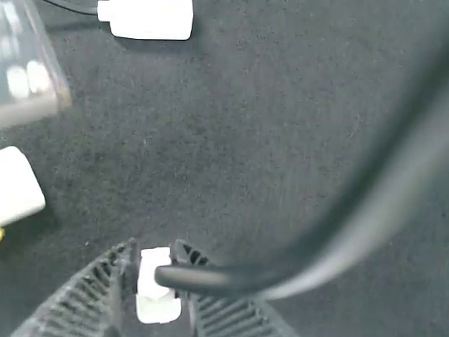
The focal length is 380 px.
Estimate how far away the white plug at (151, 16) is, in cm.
22.6
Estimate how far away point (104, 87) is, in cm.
21.6
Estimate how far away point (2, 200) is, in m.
0.17
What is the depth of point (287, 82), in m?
0.23
